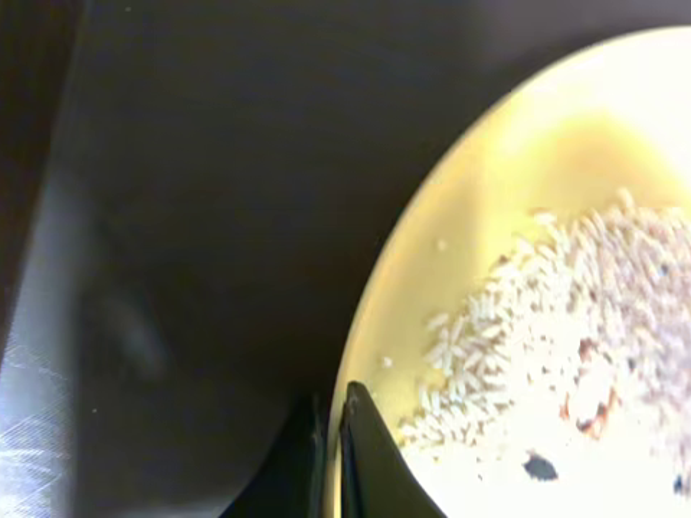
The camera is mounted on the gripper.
Depth order question: does pixel (565, 166) come after pixel (290, 453) going away from the camera?
=> Yes.
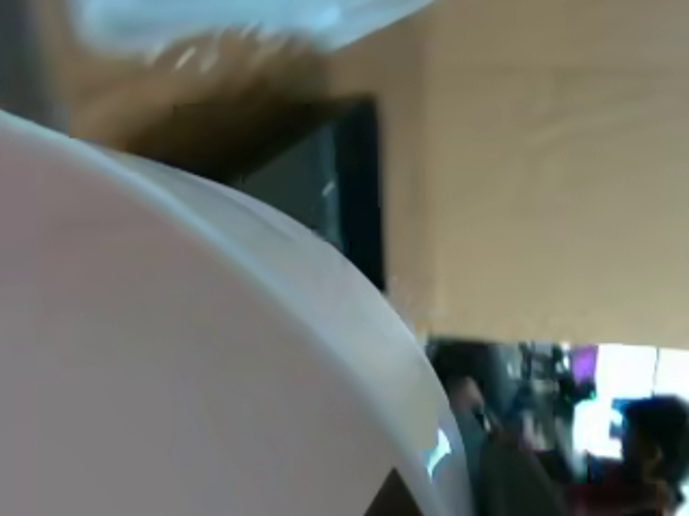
Depth order question: does the bowl at (42, 365) come after pixel (407, 454) going away from the camera?
=> Yes.
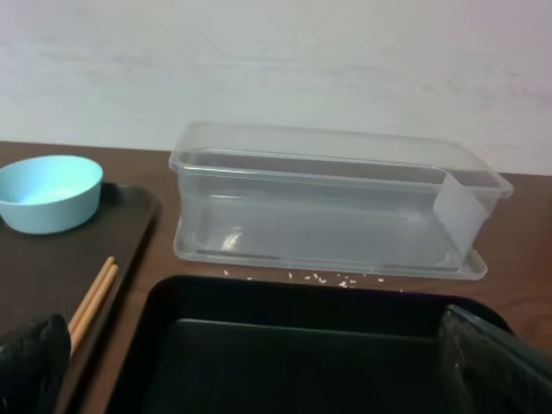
Depth order question: does the black tray at (317, 357) come after pixel (62, 71) going away from the camera?
=> No.
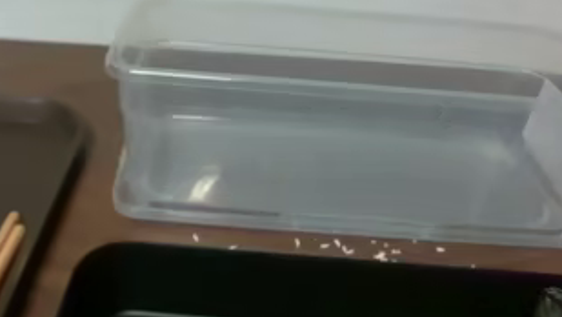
Depth order question: does pixel (20, 0) come after pixel (533, 301) going away from the camera?
=> Yes.
